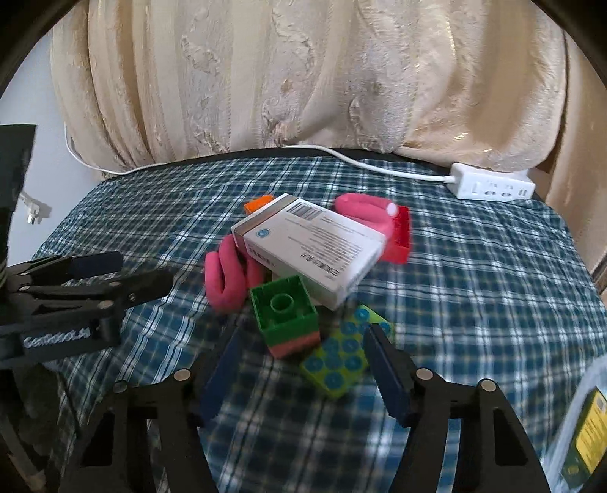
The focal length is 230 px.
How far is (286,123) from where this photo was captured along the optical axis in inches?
13.95

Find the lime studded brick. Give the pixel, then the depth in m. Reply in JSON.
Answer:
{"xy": [343, 358], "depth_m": 0.129}

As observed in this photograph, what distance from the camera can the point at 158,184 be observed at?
0.374 metres

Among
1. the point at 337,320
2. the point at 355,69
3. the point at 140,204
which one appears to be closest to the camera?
the point at 337,320

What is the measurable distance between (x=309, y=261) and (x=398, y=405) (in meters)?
0.099

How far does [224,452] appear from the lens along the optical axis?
0.103 metres

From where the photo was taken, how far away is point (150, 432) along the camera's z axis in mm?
105

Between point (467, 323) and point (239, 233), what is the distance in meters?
0.189

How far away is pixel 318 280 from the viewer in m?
0.136

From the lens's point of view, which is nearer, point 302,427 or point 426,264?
point 302,427

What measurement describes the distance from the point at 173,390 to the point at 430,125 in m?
0.428

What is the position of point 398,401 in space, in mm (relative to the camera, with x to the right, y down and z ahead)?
(33, 47, 68)

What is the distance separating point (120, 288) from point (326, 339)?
130 millimetres

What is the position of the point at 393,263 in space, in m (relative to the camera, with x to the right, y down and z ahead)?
(0.077, -0.003, 0.194)

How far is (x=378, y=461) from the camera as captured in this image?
9.4 centimetres

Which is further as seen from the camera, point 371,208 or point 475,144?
point 475,144

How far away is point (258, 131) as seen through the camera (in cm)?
37.4

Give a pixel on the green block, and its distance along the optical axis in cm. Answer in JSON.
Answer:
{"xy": [285, 311], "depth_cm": 12.4}

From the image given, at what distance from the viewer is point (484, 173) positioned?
0.231 m
